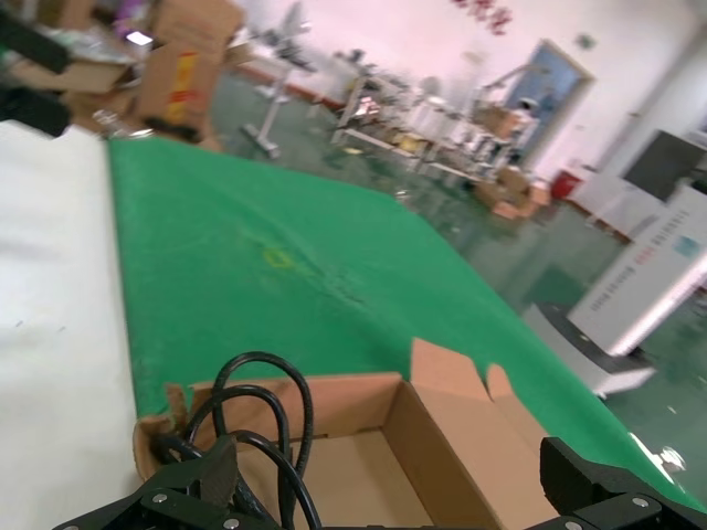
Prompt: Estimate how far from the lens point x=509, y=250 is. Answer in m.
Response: Approximately 3.93 meters

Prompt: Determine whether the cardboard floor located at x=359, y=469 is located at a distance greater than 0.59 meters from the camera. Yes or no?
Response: No

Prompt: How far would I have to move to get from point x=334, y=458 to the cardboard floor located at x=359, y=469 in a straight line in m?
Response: Approximately 0.02 meters

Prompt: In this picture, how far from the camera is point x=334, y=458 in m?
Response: Approximately 0.33 meters

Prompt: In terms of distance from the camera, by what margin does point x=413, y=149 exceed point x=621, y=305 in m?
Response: Approximately 2.73 meters

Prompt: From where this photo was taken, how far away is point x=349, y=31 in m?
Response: Approximately 4.50 meters

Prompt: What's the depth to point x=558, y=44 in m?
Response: Approximately 5.42 meters

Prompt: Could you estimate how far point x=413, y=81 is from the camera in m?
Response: Approximately 5.07 meters

